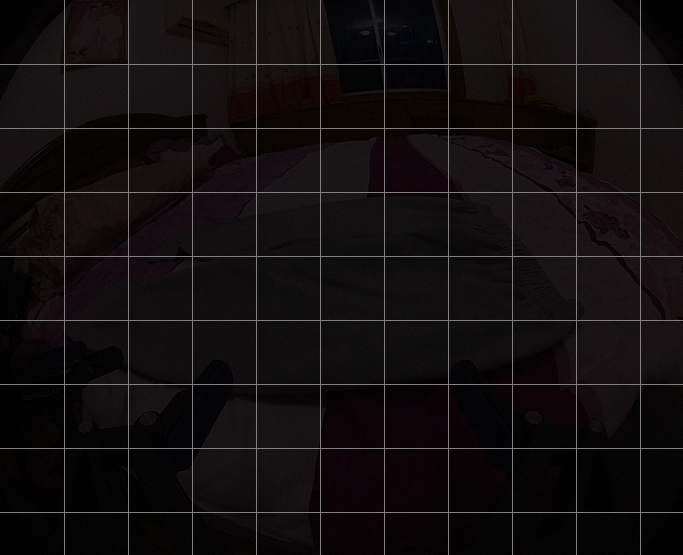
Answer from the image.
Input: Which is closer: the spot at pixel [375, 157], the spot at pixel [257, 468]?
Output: The spot at pixel [257, 468] is closer.
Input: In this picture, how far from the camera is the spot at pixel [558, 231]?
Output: It's about 27.4 cm away.
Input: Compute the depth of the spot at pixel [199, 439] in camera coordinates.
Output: The depth is 7.0 cm.
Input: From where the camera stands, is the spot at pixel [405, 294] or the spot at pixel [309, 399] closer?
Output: The spot at pixel [309, 399], it seems.
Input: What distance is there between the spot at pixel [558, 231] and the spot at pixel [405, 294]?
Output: About 27.2 cm, straight-line.
